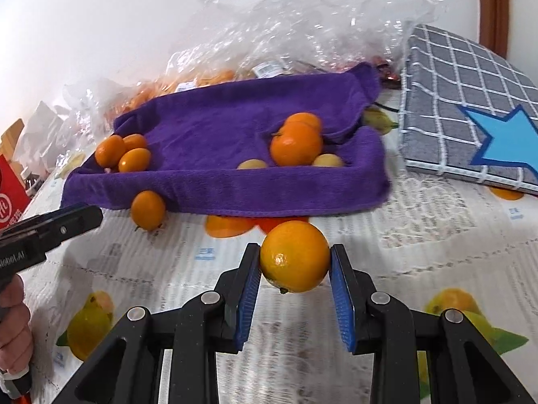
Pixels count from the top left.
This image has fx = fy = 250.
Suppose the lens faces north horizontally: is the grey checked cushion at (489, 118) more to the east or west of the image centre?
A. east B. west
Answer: A
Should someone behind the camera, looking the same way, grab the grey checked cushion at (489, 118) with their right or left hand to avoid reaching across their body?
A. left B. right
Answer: B
